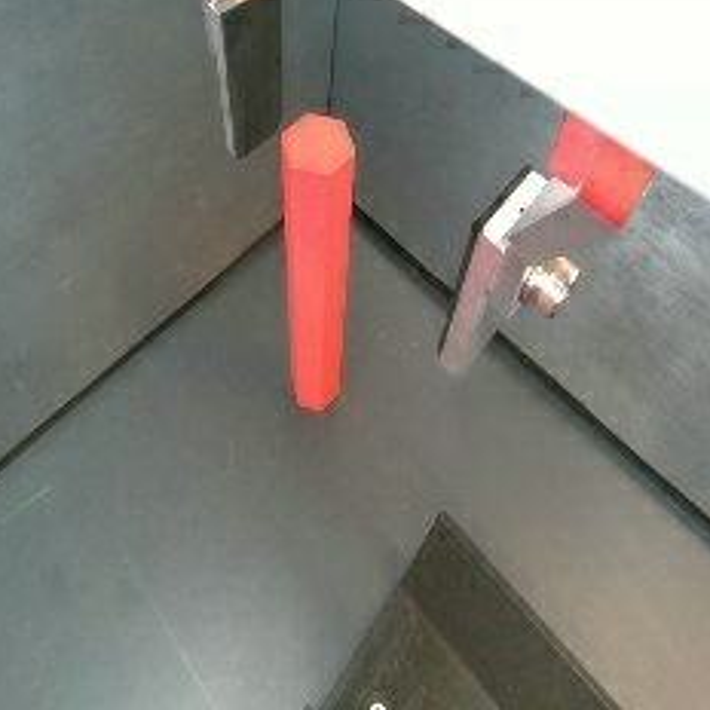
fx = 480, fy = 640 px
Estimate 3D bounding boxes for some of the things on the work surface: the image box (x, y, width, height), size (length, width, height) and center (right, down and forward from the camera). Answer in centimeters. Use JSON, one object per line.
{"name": "red hexagonal rod", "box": [282, 113, 73, 297], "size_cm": [3.1, 2.9, 15.1], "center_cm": [-2.0, -2.9, 26.3]}

